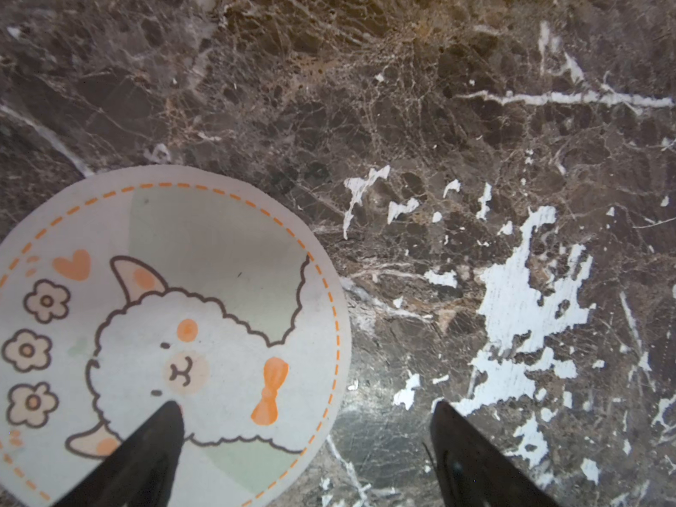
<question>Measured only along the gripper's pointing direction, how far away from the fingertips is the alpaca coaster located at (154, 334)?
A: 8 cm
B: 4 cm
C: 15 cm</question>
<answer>B</answer>
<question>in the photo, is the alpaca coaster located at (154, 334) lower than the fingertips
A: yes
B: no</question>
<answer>B</answer>
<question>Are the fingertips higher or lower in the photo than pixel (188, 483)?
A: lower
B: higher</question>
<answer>B</answer>
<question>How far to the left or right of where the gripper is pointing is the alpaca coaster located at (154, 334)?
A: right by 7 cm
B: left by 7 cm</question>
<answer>B</answer>
